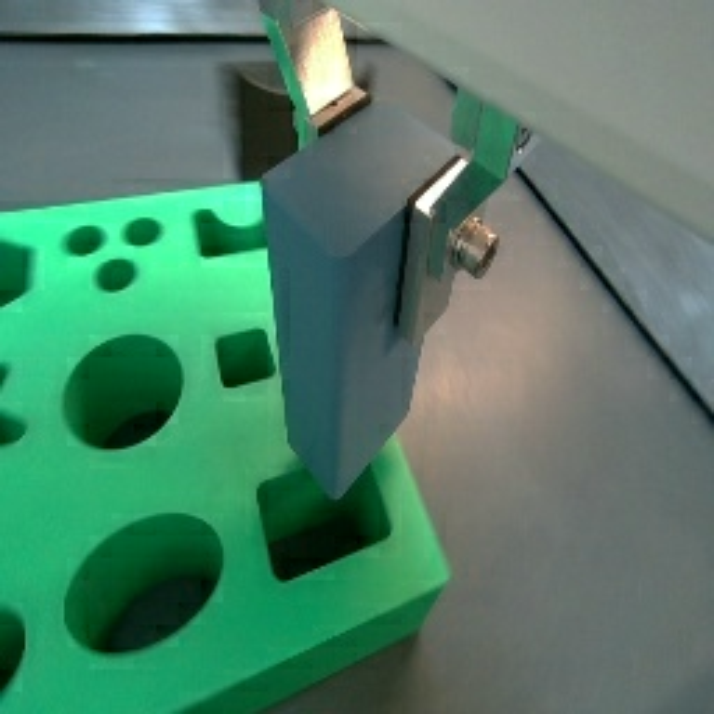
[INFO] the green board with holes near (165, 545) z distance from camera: 18.9 cm.
